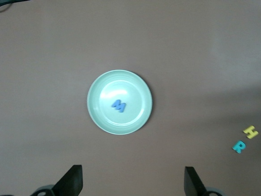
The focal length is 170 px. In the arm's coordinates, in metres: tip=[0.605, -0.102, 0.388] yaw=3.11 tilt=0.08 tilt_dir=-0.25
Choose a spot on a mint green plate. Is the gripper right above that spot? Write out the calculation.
Mint green plate: at (134, 89)
Spot straight below the gripper: (150, 120)
Error right in the picture: about -0.049 m
Error up in the picture: about 0.096 m
Picture right, in the arm's axes = (cos(yaw), sin(yaw)) = (cos(3.11), sin(3.11)) = (-1.000, 0.032)
Picture up, in the arm's axes = (-sin(yaw), cos(yaw)) = (-0.032, -1.000)
Move = error right * picture right + error up * picture up = -0.049 * (-1.000, 0.032) + 0.096 * (-0.032, -1.000) = (0.046, -0.098) m
Goal = tip + move = (0.605, -0.102) + (0.046, -0.098) = (0.651, -0.200) m
Distance to move = sqrt(0.046^2 + (-0.098)^2) = 0.108 m
Lined up (within 0.02 m)? 0.108 >= 0.02, so no
